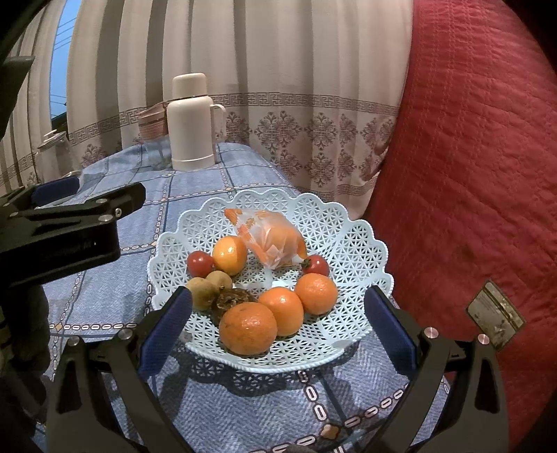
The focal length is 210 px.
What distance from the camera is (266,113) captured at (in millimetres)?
650

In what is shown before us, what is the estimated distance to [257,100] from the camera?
641 mm

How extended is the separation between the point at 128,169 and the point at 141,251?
0.427 m

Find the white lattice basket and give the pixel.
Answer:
(355, 230)

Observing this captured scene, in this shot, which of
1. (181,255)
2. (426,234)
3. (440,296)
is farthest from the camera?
(426,234)

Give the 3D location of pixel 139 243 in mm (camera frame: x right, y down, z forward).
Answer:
(-196, 21, 263)

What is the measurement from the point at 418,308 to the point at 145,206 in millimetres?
1057

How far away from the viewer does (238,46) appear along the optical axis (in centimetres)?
53.8

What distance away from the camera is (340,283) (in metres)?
0.207

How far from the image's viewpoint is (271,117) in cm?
65.1

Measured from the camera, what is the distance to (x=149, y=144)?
0.466 metres

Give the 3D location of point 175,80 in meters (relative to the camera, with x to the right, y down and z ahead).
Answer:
(-0.240, -0.354, 0.380)

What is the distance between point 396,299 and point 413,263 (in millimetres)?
214

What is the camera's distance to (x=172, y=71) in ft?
1.584

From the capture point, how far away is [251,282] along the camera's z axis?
8.60 inches

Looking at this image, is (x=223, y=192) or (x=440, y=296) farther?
(x=440, y=296)

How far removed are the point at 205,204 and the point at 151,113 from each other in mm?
380

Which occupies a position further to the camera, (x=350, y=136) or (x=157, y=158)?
(x=350, y=136)
